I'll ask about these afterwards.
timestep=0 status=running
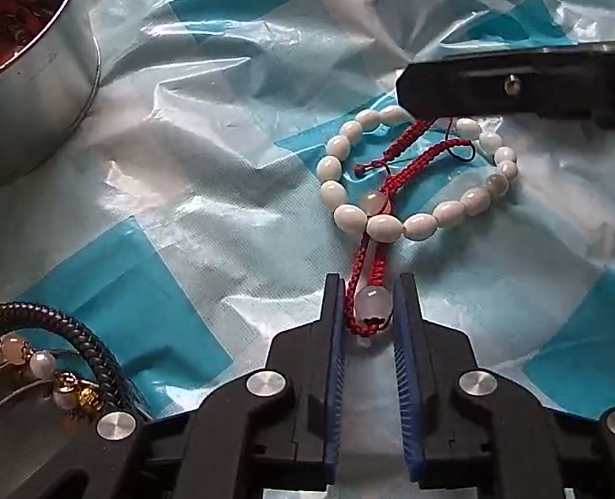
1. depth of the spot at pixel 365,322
Approximately 5.1 inches.
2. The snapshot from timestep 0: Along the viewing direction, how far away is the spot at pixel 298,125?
Approximately 6.6 inches.
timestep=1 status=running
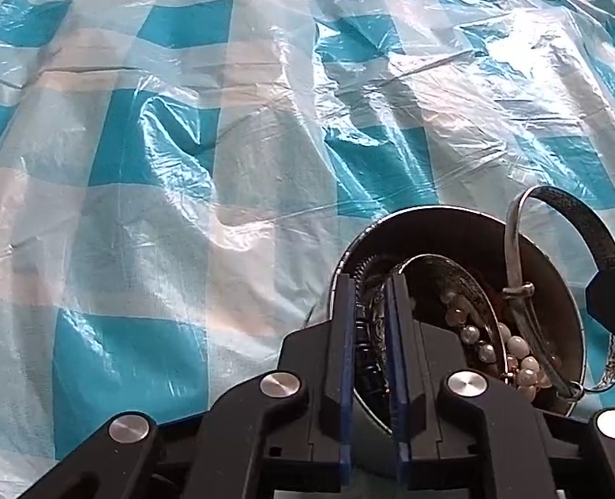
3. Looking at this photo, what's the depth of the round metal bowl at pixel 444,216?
Approximately 7.0 inches.
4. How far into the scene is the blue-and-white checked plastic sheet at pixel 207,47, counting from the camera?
Approximately 10.1 inches.
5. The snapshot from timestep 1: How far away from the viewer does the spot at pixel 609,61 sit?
Approximately 13.7 inches.
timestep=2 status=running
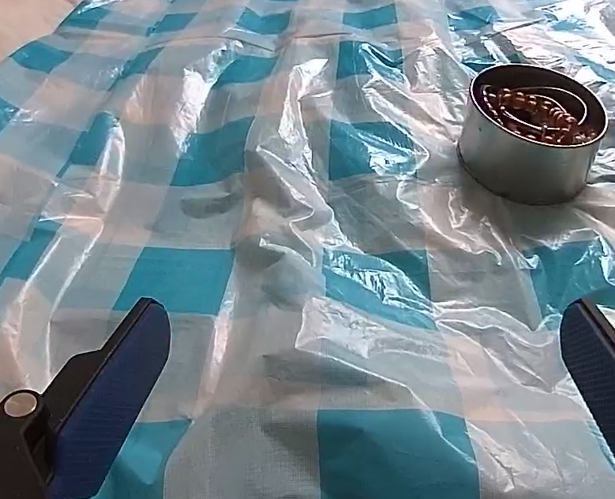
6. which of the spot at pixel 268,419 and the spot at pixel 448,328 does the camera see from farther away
The spot at pixel 448,328.
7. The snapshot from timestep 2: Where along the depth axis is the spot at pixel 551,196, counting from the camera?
Approximately 11.2 inches.
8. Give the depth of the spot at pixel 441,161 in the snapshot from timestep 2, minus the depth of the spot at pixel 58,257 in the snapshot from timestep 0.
6.6 inches.
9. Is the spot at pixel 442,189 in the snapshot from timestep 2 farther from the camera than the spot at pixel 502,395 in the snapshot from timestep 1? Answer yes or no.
Yes.
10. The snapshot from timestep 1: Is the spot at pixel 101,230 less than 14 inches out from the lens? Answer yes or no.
Yes.
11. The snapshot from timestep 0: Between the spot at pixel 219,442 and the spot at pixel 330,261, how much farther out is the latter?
Approximately 2.9 inches.
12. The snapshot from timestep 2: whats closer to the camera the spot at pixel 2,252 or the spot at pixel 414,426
The spot at pixel 414,426.
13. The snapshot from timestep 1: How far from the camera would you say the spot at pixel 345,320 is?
Approximately 4.1 inches.
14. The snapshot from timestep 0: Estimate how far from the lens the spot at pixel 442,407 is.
Approximately 3.1 inches.
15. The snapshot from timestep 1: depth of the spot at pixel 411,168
Approximately 9.4 inches.
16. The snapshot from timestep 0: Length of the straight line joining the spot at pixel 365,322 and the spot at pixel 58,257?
Approximately 3.8 inches.
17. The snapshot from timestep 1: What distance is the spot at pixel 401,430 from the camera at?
Approximately 3.0 inches.
